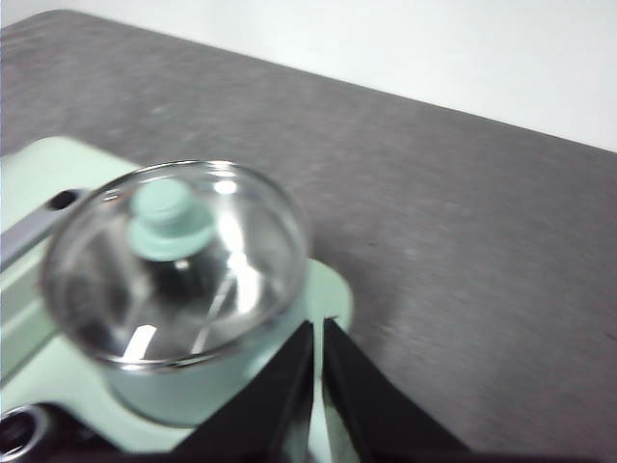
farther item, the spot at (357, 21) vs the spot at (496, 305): the spot at (357, 21)
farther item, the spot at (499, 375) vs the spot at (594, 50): the spot at (594, 50)
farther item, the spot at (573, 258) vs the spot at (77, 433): the spot at (573, 258)
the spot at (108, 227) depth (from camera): 12.0 inches
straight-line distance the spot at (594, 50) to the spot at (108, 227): 21.6 inches
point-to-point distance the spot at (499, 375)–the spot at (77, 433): 12.5 inches
